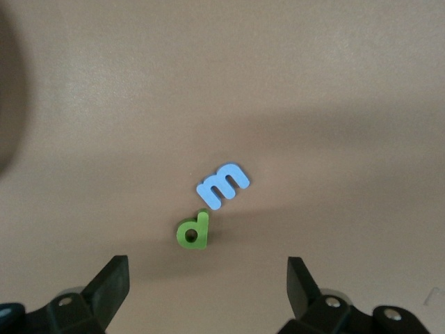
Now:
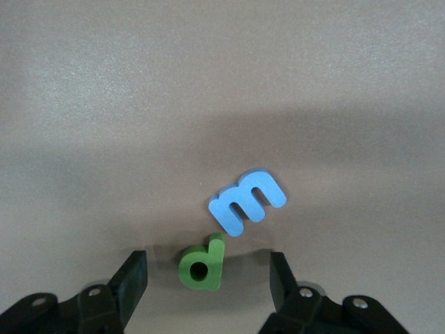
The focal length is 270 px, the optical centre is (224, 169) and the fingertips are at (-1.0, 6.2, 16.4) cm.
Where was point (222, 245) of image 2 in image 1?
[207, 216]
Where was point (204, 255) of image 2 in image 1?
[194, 224]
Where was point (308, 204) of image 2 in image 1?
[265, 186]
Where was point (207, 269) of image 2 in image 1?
[197, 233]
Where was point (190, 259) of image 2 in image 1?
[184, 227]
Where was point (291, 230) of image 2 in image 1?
[256, 204]
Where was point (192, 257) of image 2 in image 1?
[186, 225]
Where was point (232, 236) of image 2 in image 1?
[213, 210]
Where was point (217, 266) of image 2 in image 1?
[204, 231]
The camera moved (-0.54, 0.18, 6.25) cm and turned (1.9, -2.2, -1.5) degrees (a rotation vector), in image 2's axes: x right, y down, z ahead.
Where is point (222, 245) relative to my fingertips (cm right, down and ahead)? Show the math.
Same point in image 1: (207, 216)
Lens distortion: small
With the camera's turn undone = (207, 216) rotated by (-1.9, 2.2, 1.5) degrees = (216, 225)
Disparity in y = 225 - 245 = -20 px
Pixels from centre = 225 - 169 = 56 px
Depth = (focal length * move down - pixels from centre * move ahead) / disparity = (270 * 0.18 - 56 * 6.25) / (-20) = (48.6 - 350) / (-20) = -301.4 / (-20) = 15.1 cm
Right of the camera = (x - centre x) * depth / focal length = (222 - 224) * 15.1 / 270 = -0.1 cm
Down from the camera = (y - centre y) * depth / focal length = (245 - 169) * 15.1 / 270 = 4.3 cm
Offset = (right, down, depth) - fingertips = (-0.1, 4.3, 15.1) - (-1.0, 6.2, 16.4) = (0.9, -1.9, -1.3) cm
Between the fingers? no
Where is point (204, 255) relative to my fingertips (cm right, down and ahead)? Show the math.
Same point in image 1: (194, 224)
Lens distortion: small
With the camera's turn undone = (194, 224) rotated by (-1.9, 2.2, 1.5) degrees = (203, 232)
Disparity in y = 232 - 255 = -23 px
Pixels from centre = 232 - 169 = 63 px
Depth = (focal length * move down - pixels from centre * move ahead) / disparity = (270 * 0.18 - 63 * 6.25) / (-23) = (48.6 - 393.75) / (-23) = -345.15 / (-23) = 15.0 cm
Right of the camera = (x - centre x) * depth / focal length = (204 - 224) * 15.0 / 270 = -1.1 cm
Down from the camera = (y - centre y) * depth / focal length = (255 - 169) * 15.0 / 270 = 4.8 cm
Offset = (right, down, depth) - fingertips = (-1.1, 4.8, 15.0) - (-1.0, 6.2, 16.4) = (-0.1, -1.4, -1.4) cm
Between the fingers? maybe
